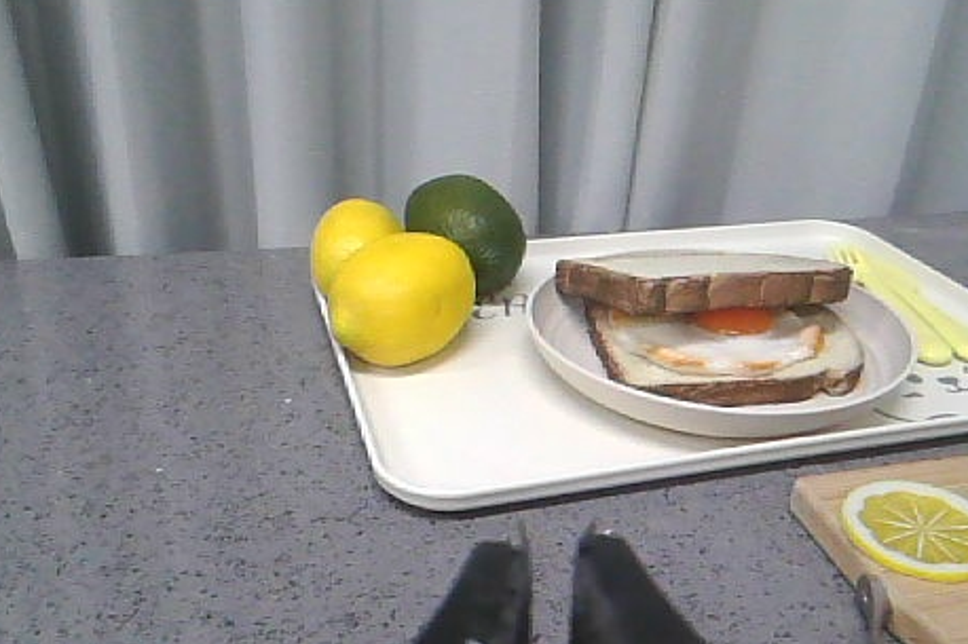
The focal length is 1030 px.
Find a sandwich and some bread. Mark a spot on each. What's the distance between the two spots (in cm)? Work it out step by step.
Sandwich: pixel (687, 326), depth: about 51.7 cm
Bread: pixel (660, 279), depth: about 48.0 cm
Gap in the image plane: about 2.7 cm
Depth gap = 51.7 - 48.0 = 3.7 cm
Distance = sqrt(gap in the image plane^2 + depth gap^2) = sqrt(2.7^2 + 3.7^2) = 4.6 cm
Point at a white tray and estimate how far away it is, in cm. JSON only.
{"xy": [472, 427], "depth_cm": 47.8}
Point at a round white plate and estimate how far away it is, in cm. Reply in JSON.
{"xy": [556, 322], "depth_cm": 57.0}
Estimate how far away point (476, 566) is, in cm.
11.1
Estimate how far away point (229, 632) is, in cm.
35.6
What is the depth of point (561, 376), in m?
0.524
